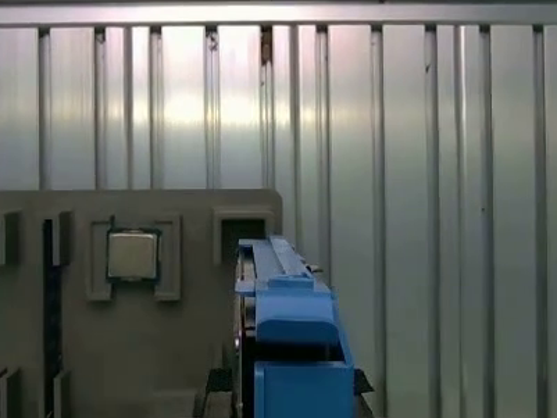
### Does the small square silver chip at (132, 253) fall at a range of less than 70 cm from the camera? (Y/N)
Y.

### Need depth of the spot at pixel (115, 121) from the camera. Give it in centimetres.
38.7 cm.

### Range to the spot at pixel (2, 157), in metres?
0.381 m.

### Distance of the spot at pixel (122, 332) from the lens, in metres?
0.385 m.

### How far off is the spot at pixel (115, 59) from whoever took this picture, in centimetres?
38.5 cm.

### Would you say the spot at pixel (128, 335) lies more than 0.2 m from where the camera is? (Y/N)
Y.

